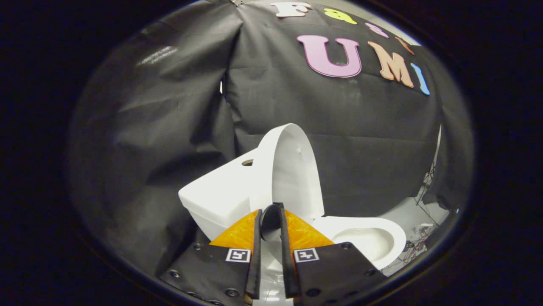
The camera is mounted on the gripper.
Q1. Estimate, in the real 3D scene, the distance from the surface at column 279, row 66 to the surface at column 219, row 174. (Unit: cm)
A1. 59.1 cm.

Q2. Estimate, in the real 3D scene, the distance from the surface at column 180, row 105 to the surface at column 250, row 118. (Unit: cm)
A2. 33.2 cm.

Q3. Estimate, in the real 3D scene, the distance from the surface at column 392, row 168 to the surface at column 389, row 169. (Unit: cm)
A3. 2.1 cm.

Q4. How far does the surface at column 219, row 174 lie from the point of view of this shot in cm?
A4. 24.2 cm.

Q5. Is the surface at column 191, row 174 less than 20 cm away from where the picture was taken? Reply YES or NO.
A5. NO.

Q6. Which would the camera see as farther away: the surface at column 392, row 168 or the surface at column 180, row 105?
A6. The surface at column 392, row 168.

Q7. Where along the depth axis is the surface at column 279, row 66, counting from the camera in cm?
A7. 50.6 cm.

